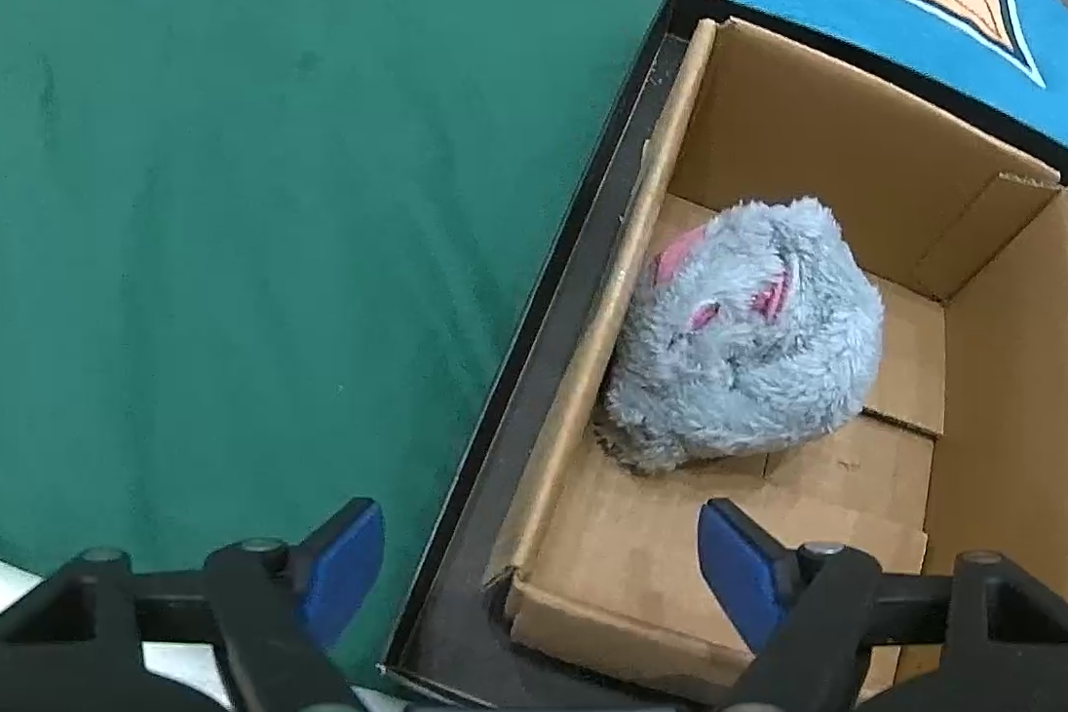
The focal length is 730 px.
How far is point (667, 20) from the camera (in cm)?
34.2
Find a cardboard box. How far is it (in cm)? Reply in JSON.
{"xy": [964, 452], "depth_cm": 23.4}
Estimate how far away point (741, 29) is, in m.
0.219
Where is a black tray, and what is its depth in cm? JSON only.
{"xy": [449, 650], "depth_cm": 21.7}
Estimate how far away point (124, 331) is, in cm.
26.6
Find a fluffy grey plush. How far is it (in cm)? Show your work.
Location: (746, 346)
Endpoints: (710, 220), (755, 452)
Apparent span = √((755 - 710)² + (452 - 220)²) = 236 px
Actual span ≈ 6.9 cm
Depth = focal length × actual span / apparent span = 730 × 6.9 / 236 = 21.3 cm
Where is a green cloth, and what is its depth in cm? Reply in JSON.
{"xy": [168, 227], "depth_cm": 29.1}
